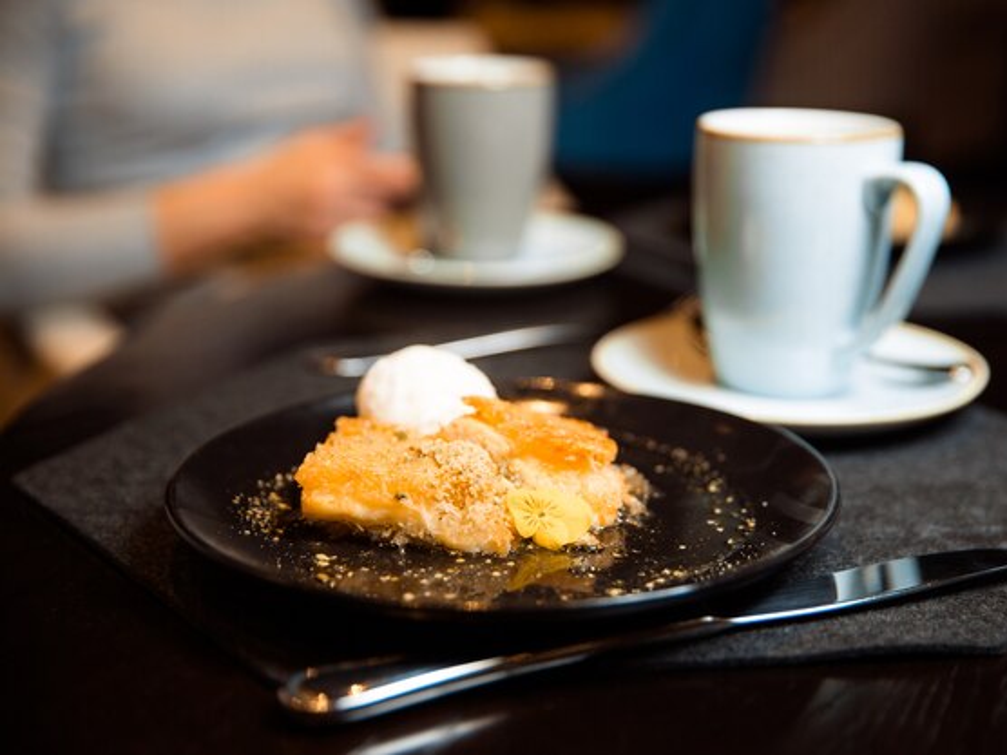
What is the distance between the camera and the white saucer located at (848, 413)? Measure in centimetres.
69.7

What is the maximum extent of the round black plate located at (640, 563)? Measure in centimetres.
20.2

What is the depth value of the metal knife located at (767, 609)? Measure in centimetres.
54.1

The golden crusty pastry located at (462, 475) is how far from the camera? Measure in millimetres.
571

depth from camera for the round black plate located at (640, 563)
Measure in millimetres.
551

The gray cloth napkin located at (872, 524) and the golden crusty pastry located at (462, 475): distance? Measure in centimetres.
14.1

